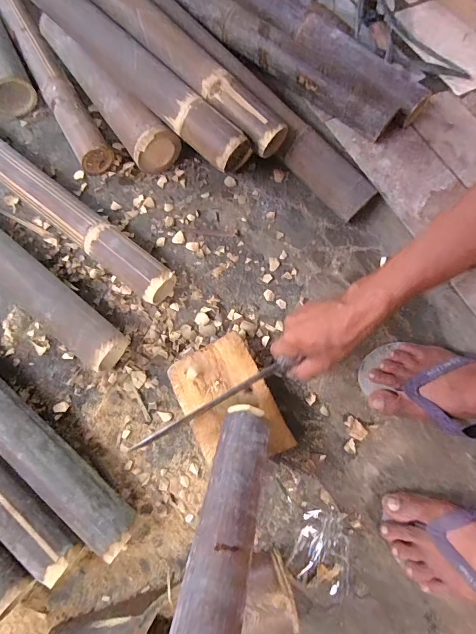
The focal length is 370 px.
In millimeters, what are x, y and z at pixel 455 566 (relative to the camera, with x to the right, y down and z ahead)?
(248, 285, 449)

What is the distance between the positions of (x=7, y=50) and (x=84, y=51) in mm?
152

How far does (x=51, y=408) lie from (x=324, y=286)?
441 millimetres

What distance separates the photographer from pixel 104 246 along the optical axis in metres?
0.524

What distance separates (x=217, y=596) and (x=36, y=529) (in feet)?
0.805

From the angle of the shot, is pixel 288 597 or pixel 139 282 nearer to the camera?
pixel 288 597

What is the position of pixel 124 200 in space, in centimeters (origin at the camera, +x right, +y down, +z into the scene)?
(-19.3, -20.0, 61.3)

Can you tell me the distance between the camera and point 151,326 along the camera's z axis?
0.551 meters

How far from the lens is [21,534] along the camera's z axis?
423 mm

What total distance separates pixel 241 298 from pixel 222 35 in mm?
444

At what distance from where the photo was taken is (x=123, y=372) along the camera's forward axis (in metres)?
0.529

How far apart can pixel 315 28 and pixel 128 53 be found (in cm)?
31.8

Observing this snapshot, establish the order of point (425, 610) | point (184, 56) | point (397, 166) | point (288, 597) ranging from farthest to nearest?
point (397, 166) > point (184, 56) > point (425, 610) > point (288, 597)

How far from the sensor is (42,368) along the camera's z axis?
0.531m

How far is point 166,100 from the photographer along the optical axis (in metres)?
0.532

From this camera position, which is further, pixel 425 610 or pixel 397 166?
pixel 397 166

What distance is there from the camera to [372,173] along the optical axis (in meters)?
0.605

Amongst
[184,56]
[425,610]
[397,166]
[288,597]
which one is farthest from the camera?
[397,166]

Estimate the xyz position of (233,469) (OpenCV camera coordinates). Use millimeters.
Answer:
(-5, 157, 389)

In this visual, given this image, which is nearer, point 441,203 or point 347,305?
point 347,305

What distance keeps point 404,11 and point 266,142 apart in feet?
1.568

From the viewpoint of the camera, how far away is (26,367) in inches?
20.82

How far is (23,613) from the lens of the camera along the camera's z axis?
0.446 meters
